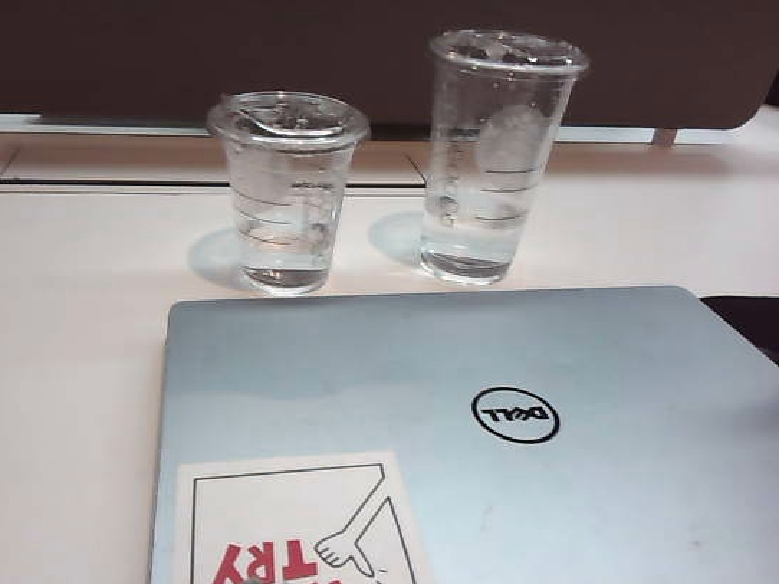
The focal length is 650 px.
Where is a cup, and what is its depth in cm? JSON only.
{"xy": [502, 82], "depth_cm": 37.5}
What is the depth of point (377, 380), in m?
0.33
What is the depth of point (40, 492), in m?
0.28
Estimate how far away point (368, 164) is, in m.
0.65
